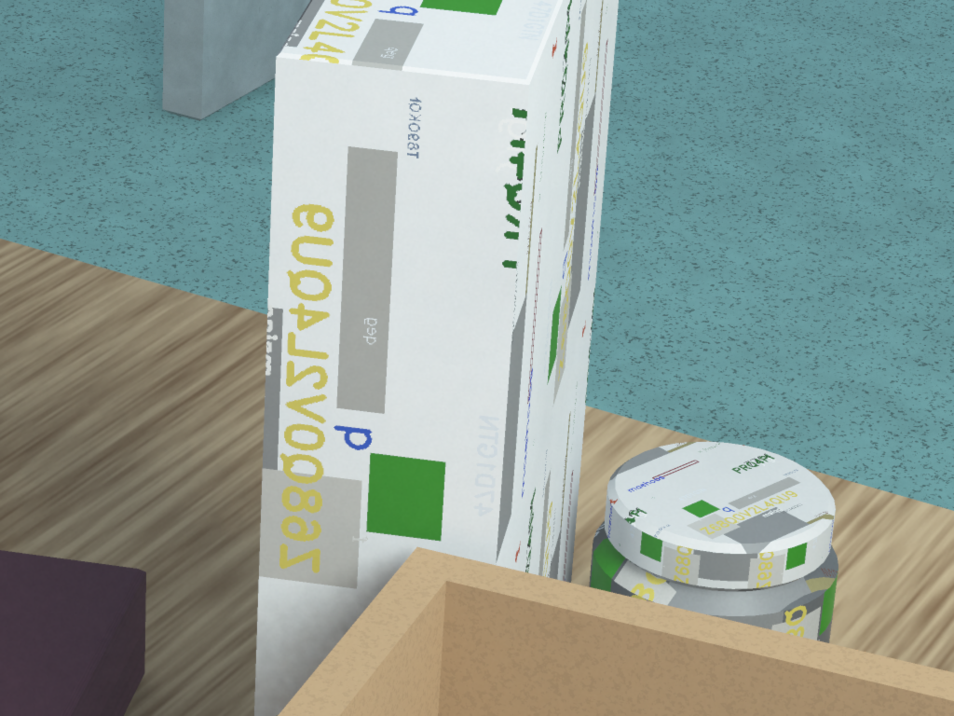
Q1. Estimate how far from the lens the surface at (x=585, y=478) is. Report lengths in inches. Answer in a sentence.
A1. The depth is 44.2 in.

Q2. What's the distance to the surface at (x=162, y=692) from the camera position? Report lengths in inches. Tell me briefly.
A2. Close to 38.7 in.

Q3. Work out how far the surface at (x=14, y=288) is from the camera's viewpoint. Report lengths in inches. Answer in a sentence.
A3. That's 48.6 in.

